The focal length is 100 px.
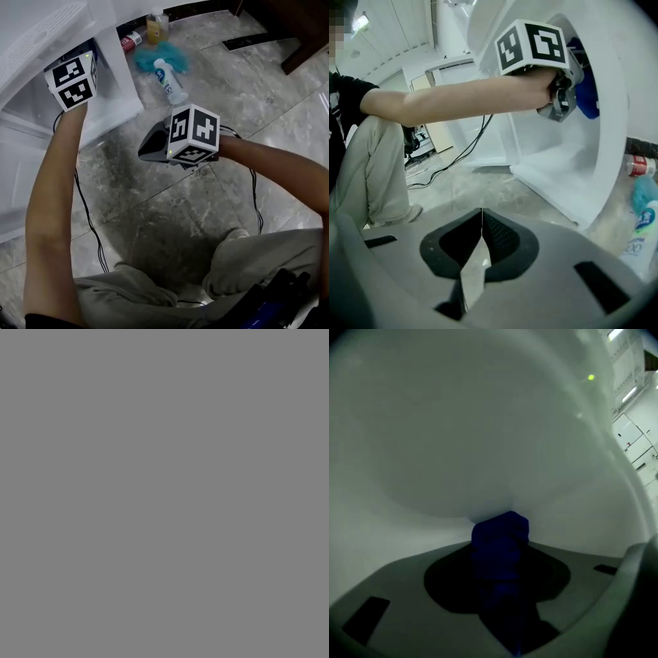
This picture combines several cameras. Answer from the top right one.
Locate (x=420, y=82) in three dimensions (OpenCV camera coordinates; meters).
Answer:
(-1.636, -1.947, 1.457)

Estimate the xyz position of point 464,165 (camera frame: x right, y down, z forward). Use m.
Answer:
(-0.163, 0.002, 0.527)

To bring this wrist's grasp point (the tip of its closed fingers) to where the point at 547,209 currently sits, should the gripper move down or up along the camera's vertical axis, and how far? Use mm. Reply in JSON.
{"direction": "down", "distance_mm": 62}

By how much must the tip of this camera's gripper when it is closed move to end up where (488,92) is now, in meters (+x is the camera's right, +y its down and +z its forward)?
(0.017, -0.166, 0.027)

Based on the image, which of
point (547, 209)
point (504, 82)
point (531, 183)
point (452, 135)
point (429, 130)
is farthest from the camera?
point (429, 130)

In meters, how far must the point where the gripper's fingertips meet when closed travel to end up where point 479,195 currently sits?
0.258

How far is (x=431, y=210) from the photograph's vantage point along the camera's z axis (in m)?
0.338

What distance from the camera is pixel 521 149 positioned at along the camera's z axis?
33.3 centimetres

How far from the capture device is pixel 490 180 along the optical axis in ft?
1.383

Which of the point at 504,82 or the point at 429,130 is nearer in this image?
the point at 504,82

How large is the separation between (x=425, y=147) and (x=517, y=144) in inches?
106.85

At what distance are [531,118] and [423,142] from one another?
2.894 meters

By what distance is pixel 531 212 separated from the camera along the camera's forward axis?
0.233 m

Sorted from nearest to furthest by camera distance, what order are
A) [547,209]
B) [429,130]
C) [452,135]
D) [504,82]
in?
[504,82]
[547,209]
[452,135]
[429,130]

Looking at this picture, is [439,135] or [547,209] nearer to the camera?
[547,209]

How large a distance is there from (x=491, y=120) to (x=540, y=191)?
292 millimetres

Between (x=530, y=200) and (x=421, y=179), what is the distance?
0.883m

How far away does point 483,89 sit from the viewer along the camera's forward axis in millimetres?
131

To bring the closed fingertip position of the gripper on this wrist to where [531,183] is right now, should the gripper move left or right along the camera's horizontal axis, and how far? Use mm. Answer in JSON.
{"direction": "right", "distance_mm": 131}

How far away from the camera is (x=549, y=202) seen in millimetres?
217

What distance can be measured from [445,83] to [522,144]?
28.57 inches

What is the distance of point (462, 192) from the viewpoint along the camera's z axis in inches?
15.78

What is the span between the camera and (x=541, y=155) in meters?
0.321

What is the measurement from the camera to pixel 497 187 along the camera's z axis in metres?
0.366

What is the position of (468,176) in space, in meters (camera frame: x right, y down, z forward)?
(-0.137, 0.069, 0.511)

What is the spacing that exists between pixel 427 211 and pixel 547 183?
0.467m
